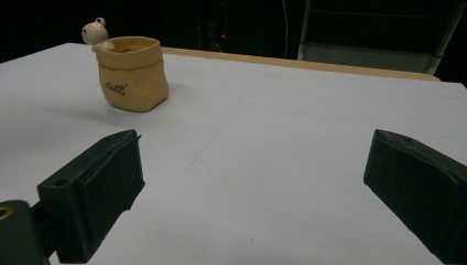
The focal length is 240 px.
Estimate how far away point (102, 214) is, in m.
0.068
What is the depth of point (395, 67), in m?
1.484
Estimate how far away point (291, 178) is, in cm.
20.7
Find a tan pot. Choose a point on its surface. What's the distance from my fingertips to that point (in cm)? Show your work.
Where the fingertips would meet: pixel (251, 146), depth ≈ 11.2 cm
Tan pot: pixel (132, 75), depth ≈ 27.6 cm
Forward = object depth − fingertip depth = 27.6 − 11.2 = 16.4 cm
Right of the fingertips ≈ -12.5 cm
Down from the fingertips ≈ -7.2 cm
Total distance = √(forward² + right² + down²) = √(16.4² + (-12.5)² + (-7.2)²) = 21.8 cm
